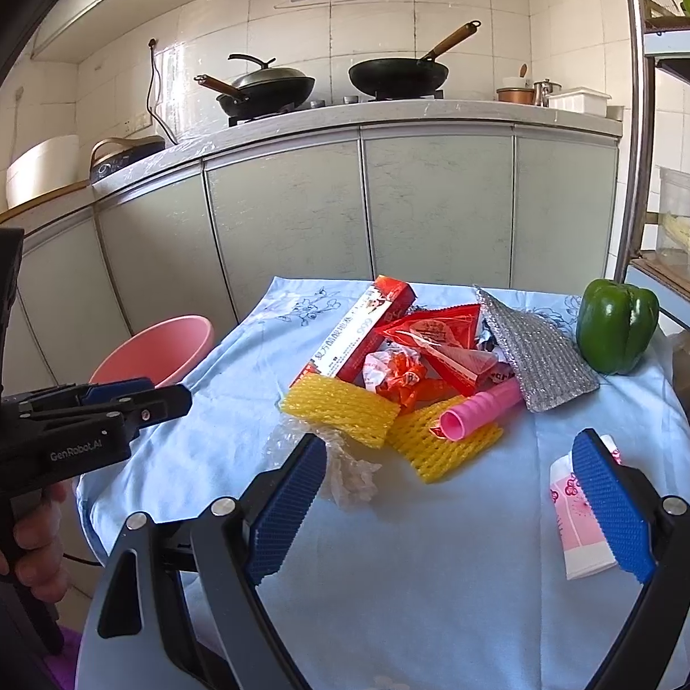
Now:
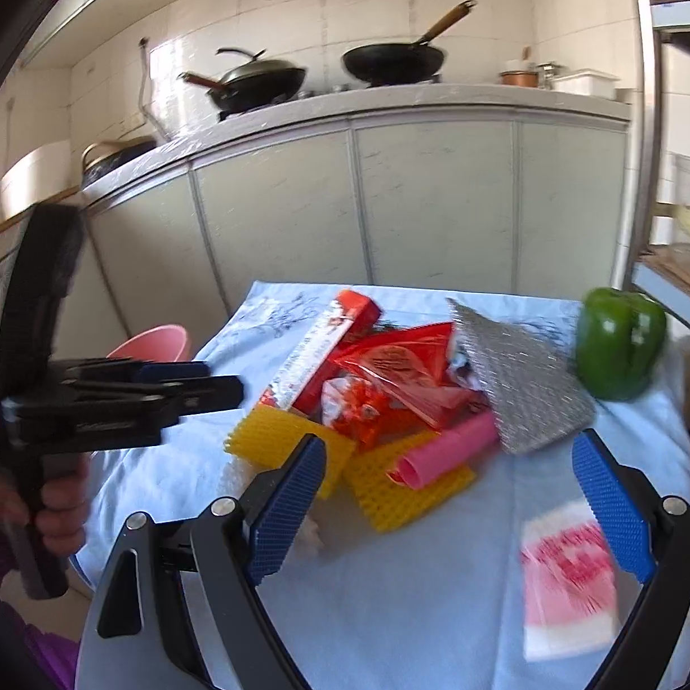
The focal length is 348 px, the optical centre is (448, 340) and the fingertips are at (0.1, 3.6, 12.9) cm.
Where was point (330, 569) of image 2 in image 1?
[384, 517]
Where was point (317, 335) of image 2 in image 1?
[357, 315]
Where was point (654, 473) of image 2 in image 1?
[654, 432]
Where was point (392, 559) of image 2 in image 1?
[439, 503]
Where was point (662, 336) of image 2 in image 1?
[654, 322]
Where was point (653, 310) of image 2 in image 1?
[647, 296]
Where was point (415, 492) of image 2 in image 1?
[455, 444]
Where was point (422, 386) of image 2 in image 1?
[458, 355]
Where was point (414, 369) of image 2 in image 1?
[449, 341]
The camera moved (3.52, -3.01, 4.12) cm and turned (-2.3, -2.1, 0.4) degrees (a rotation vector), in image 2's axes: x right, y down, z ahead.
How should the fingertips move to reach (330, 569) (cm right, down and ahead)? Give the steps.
Same point in image 1: (384, 517)
Lens distortion: too large to triangulate
Depth: about 16.6 cm
Right of the camera: about -7.0 cm
Down from the camera: about 13.7 cm
From the fingertips = (right, down, depth) - fingertips = (-7.0, 13.7, 16.6) - (0.1, 3.6, 12.9) = (-7.1, 10.1, 3.7) cm
Is that point where the fingertips would close? no
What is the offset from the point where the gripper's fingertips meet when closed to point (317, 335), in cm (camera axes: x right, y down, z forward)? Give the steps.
Same point in image 1: (357, 315)
Lens distortion: too large to triangulate
Depth: about 26.2 cm
Right of the camera: about -10.4 cm
Down from the camera: about -0.4 cm
From the fingertips = (right, down, depth) - fingertips = (-10.4, -0.4, 26.2) - (0.1, 3.6, 12.9) = (-10.5, -4.0, 13.3) cm
Is that point where the fingertips would close? no
